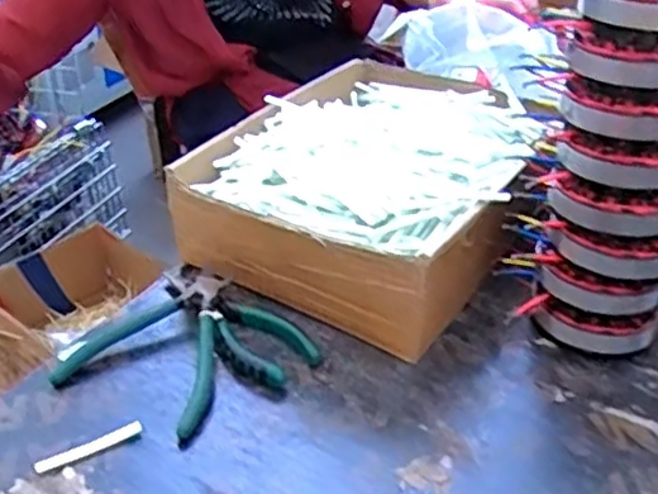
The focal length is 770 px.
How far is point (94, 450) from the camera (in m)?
0.498
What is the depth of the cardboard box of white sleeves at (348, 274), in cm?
69.3
